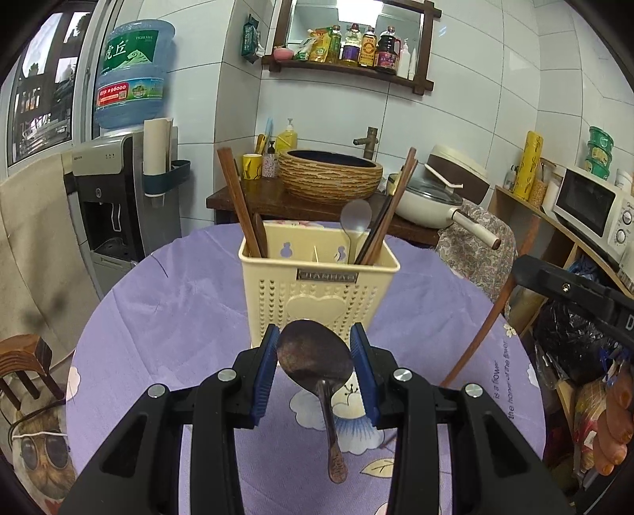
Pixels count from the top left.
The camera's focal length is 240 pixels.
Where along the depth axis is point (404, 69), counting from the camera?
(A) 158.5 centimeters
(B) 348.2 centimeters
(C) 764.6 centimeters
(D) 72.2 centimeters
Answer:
(D) 72.2 centimeters
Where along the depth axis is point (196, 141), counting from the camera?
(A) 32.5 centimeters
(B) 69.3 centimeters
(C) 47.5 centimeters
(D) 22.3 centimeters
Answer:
(B) 69.3 centimeters
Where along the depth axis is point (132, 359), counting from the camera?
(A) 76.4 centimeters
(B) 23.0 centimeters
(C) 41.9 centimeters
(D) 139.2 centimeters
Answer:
(B) 23.0 centimeters
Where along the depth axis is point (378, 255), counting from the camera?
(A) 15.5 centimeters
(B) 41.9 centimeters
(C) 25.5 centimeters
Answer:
(C) 25.5 centimeters
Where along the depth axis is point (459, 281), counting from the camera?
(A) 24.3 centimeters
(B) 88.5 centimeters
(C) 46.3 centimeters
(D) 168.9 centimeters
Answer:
(C) 46.3 centimeters
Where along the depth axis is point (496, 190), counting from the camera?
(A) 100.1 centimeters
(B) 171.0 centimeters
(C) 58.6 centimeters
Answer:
(A) 100.1 centimeters
